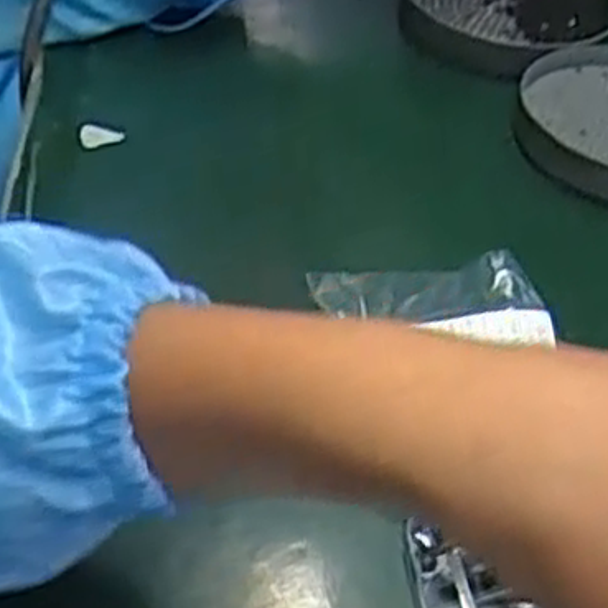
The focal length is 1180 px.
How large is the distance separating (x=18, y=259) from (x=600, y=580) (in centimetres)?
14.4

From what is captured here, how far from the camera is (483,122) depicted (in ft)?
1.863

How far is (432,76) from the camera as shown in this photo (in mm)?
625

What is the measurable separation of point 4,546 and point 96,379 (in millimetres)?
55

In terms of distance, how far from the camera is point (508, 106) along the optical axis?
0.570m

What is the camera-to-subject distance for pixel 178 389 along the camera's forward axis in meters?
0.248

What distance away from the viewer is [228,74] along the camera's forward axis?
2.012 ft

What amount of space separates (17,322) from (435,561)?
0.504 feet

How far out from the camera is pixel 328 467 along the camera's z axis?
241 mm

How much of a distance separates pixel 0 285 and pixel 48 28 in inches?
13.26

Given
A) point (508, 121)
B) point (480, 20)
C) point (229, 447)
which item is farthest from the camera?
point (480, 20)

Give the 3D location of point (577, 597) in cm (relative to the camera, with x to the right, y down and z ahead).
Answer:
(5.3, 5.6, 22.3)

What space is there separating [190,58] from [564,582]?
1.440ft

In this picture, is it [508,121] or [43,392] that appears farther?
[508,121]

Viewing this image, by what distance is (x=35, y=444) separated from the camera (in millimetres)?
256

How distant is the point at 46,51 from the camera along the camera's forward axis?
585mm

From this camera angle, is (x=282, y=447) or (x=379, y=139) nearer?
(x=282, y=447)

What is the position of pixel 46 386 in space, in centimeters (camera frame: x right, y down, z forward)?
(-5.6, 1.8, 25.8)

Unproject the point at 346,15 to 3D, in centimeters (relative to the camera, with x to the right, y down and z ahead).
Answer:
(2.4, -15.9, 65.9)

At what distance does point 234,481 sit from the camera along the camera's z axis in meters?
0.259

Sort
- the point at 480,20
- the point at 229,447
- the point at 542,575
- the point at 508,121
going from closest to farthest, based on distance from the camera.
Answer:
1. the point at 542,575
2. the point at 229,447
3. the point at 508,121
4. the point at 480,20

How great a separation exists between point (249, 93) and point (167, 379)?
15.55 inches

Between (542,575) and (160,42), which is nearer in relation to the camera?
(542,575)
